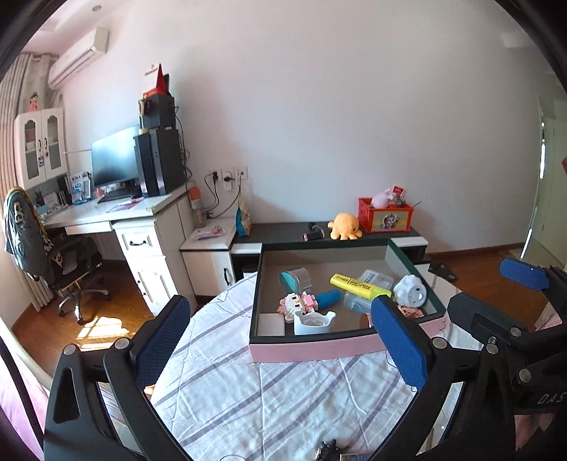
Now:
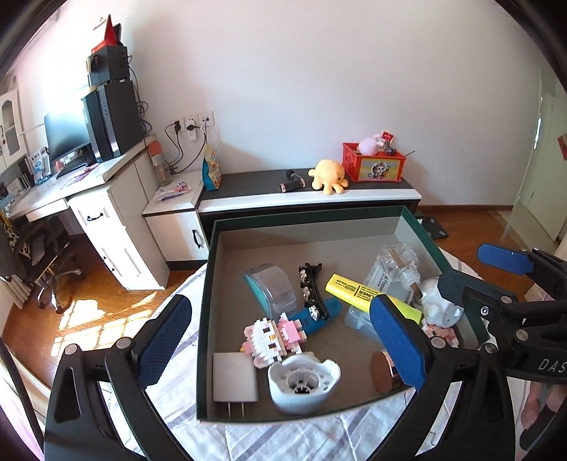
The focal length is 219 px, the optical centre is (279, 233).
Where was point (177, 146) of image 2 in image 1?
[214, 194]
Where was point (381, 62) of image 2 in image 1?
[390, 121]
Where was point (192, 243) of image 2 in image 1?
[222, 280]
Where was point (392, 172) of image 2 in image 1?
[401, 222]
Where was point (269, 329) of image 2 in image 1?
[296, 297]
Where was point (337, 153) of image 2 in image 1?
[353, 209]
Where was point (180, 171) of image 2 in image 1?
[214, 216]
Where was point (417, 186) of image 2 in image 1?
[426, 234]
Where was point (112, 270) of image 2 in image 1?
[144, 294]
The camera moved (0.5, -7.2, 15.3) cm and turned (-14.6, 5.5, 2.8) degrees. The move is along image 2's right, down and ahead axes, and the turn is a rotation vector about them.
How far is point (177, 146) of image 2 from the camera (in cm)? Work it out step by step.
Same point in image 1: (214, 194)
Lens distortion: too large to triangulate
Depth by eye ≈ 109.3 cm
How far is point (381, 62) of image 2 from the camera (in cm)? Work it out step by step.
Same point in image 1: (390, 121)
Lens distortion: too large to triangulate
Depth by eye ≈ 86.1 cm
